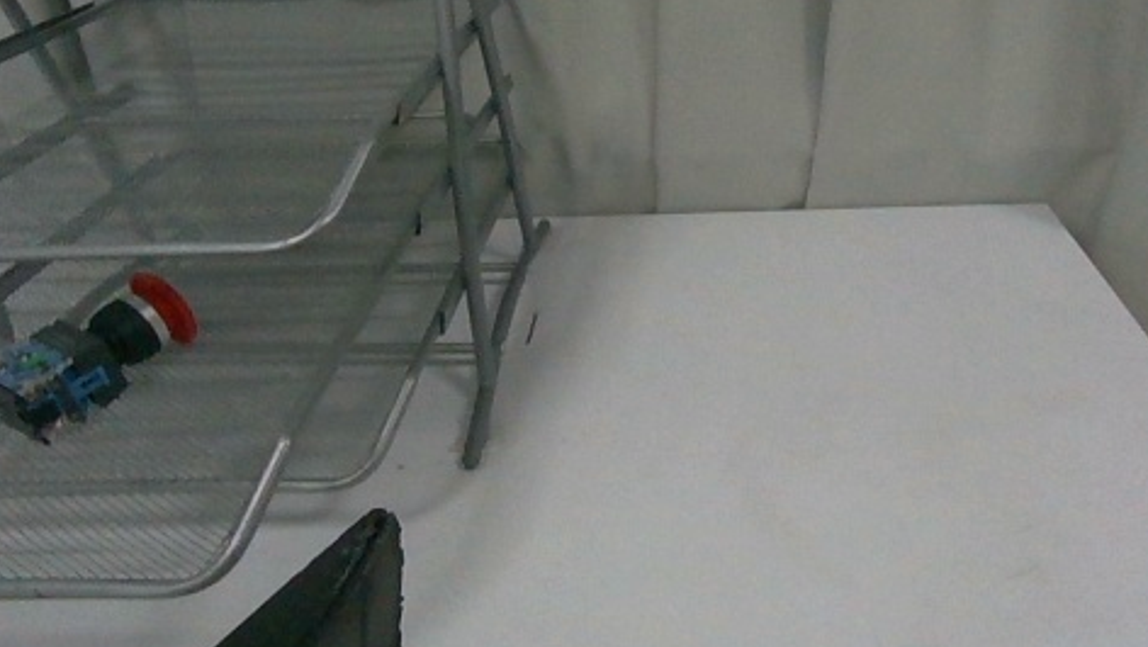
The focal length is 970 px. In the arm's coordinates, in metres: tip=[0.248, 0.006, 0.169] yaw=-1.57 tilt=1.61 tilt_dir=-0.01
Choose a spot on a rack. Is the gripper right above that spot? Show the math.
Rack: pixel (288, 224)
Where the gripper would land: below the image
Offset right in the image ≈ -0.169 m
Offset up in the image ≈ 0.283 m
Image right, in the arm's axes = (cos(yaw), sin(yaw)) = (cos(-1.57), sin(-1.57)) = (0.001, -1.000)
Image up, in the arm's axes = (-sin(yaw), cos(yaw)) = (1.000, 0.001)
Move = offset right × image right + offset up × image up = -0.169 × (0.001, -1.000) + 0.283 × (1.000, 0.001) = (0.283, 0.169) m
New position = tip + move = (0.248, 0.006) + (0.283, 0.169) = (0.531, 0.175) m
Distance to move = √(0.283² + 0.169²) = 0.330 m
Lined up (within 0.02 m)? 0.330 ≥ 0.02, so no
